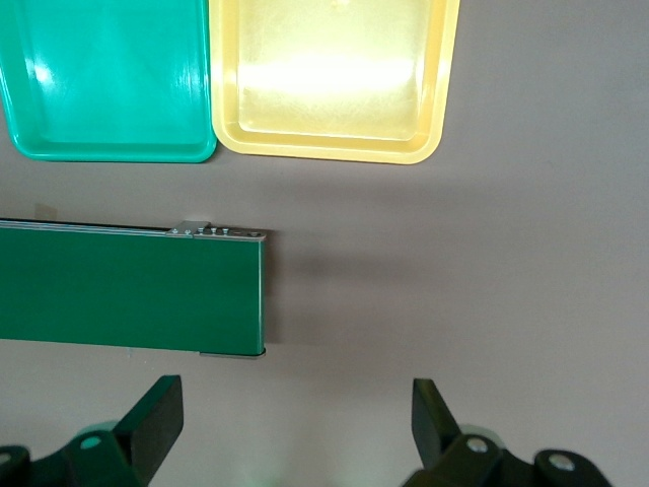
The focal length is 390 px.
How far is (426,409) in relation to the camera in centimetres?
12.7

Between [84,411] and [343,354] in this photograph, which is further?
[84,411]

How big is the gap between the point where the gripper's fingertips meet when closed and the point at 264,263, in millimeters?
314

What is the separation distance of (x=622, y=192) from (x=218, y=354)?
0.546 m

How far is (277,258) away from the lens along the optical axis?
1.734ft

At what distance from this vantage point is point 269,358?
575 millimetres

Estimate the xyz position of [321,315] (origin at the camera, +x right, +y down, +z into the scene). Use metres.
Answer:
(-0.007, 0.098, 0.550)

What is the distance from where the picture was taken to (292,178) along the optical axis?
0.496m

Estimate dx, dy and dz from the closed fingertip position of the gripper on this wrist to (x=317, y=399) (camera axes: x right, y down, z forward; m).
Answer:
(-0.003, 0.173, 0.428)

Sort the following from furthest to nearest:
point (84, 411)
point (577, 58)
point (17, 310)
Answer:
point (84, 411)
point (17, 310)
point (577, 58)

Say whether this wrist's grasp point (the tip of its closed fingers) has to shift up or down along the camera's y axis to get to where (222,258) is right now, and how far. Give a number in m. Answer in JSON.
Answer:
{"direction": "up", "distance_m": 0.045}

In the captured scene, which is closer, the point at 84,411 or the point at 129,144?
the point at 129,144

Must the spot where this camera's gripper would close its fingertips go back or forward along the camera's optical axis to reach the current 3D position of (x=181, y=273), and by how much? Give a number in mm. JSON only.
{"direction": "forward", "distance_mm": 302}

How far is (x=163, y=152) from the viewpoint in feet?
1.551

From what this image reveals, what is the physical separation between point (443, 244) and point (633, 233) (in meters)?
0.242

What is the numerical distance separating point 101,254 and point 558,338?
0.609m

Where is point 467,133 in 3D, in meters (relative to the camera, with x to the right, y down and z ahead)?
(0.170, -0.135, 0.471)

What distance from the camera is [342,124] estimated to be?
1.552 ft

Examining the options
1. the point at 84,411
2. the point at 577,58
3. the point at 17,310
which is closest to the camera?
the point at 577,58

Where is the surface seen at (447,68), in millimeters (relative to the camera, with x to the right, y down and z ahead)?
(132, -194, 428)

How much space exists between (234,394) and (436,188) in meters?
0.421

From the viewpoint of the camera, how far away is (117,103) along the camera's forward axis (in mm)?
476

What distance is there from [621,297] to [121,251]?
25.45 inches

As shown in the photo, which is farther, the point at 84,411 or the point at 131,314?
the point at 84,411

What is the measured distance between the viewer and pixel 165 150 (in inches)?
18.73

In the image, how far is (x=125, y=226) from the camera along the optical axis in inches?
20.70

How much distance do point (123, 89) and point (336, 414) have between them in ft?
1.750
